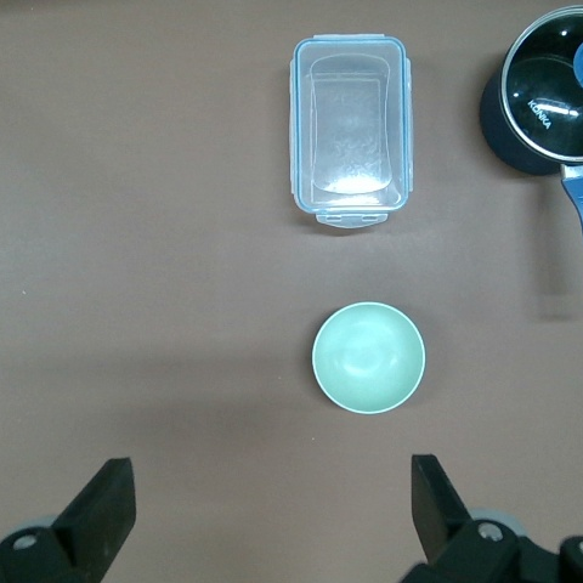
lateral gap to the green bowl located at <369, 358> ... right by 9.8 cm
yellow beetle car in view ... nope
